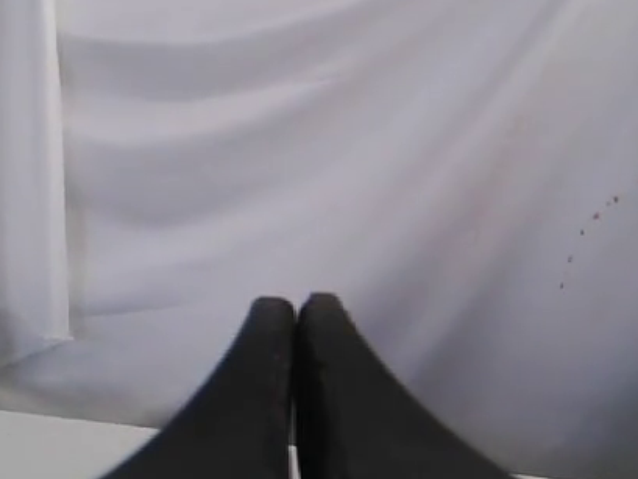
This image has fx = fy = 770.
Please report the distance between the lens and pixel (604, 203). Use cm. approx. 92.3 cm
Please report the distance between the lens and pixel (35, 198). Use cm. approx. 81.6 cm
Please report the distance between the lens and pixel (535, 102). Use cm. approx. 87.7 cm
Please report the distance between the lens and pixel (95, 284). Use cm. approx. 87.4 cm
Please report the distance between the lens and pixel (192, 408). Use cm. approx. 8.4 cm
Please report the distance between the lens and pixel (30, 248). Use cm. approx. 83.4 cm
